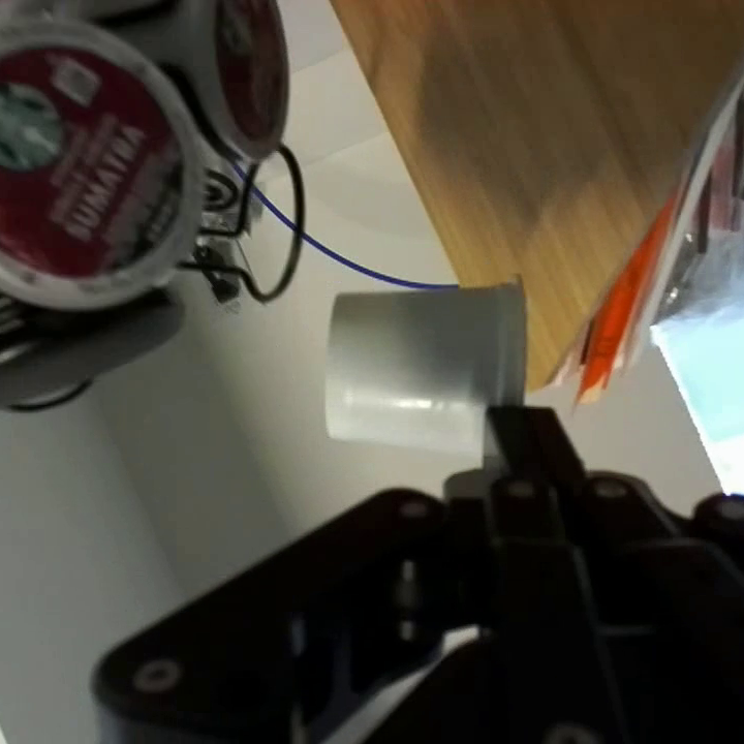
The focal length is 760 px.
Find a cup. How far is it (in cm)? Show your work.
Position in the image: (416, 368)
Edge pixels: (325, 365), (524, 377)
Size in pixels = √((524 - 325)² + (377 - 365)²) = 199 px
True size ≈ 4.8 cm
Depth = focal length · true size / size in pixels = 760 · 4.8 / 199 = 18.3 cm
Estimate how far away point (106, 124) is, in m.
0.145
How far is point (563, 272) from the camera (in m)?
0.269
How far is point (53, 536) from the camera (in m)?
0.624
